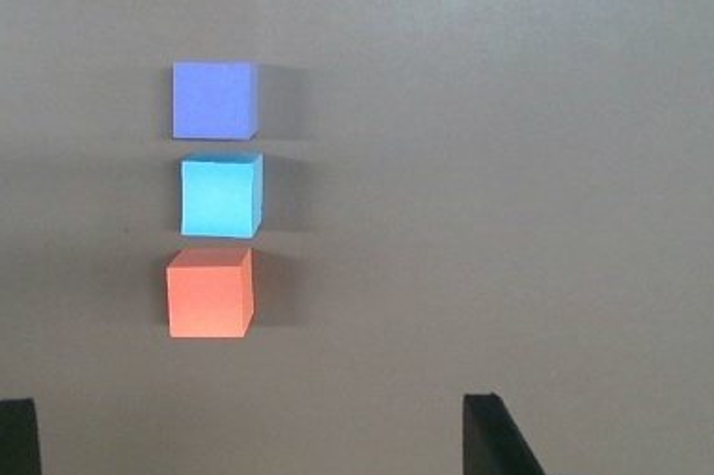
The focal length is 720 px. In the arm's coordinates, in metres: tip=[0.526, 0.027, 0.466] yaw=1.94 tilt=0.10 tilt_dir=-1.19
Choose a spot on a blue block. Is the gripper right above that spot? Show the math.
Blue block: at (220, 198)
Going straight down, the gripper lands at: (335, 151)
Gap right in the image ≈ -0.090 m
Gap up in the image ≈ -0.032 m
Image right, in the arm's axes = (cos(yaw), sin(yaw)) = (cos(1.94), sin(1.94)) = (-0.361, 0.933)
Image up, in the arm's axes = (-sin(yaw), cos(yaw)) = (-0.933, -0.361)
Move = gap right × image right + gap up × image up = -0.090 × (-0.361, 0.933) + (-0.032) × (-0.933, -0.361) = (0.062, -0.072) m
Goal = tip + move = (0.526, 0.027) + (0.062, -0.072) = (0.588, -0.045) m
Distance to move = √(0.062² + (-0.072)²) = 0.095 m
Lined up (within 0.02 m)? 0.095 ≥ 0.02, so no
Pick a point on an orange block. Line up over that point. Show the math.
Orange block: at (211, 293)
Going straight down, the gripper lands at: (335, 151)
Gap right in the image ≈ -0.099 m
Gap up in the image ≈ -0.112 m
Image right, in the arm's axes = (cos(yaw), sin(yaw)) = (cos(1.94), sin(1.94)) = (-0.361, 0.933)
Image up, in the arm's axes = (-sin(yaw), cos(yaw)) = (-0.933, -0.361)
Move = gap right × image right + gap up × image up = -0.099 × (-0.361, 0.933) + (-0.112) × (-0.933, -0.361) = (0.140, -0.052) m
Goal = tip + move = (0.526, 0.027) + (0.140, -0.052) = (0.666, -0.025) m
Distance to move = √(0.140² + (-0.052)²) = 0.149 m
Already lined up (within 0.02 m)? 0.149 ≥ 0.02, so no
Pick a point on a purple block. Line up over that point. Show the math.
Purple block: at (215, 97)
Going straight down, the gripper lands at: (335, 151)
Gap right in the image ≈ -0.092 m
Gap up in the image ≈ 0.050 m
Image right, in the arm's axes = (cos(yaw), sin(yaw)) = (cos(1.94), sin(1.94)) = (-0.361, 0.933)
Image up, in the arm's axes = (-sin(yaw), cos(yaw)) = (-0.933, -0.361)
Move = gap right × image right + gap up × image up = -0.092 × (-0.361, 0.933) + 0.050 × (-0.933, -0.361) = (-0.013, -0.104) m
Goal = tip + move = (0.526, 0.027) + (-0.013, -0.104) = (0.513, -0.077) m
Distance to move = √((-0.013)² + (-0.104)²) = 0.105 m
Already lined up (within 0.02 m)? 0.105 ≥ 0.02, so no
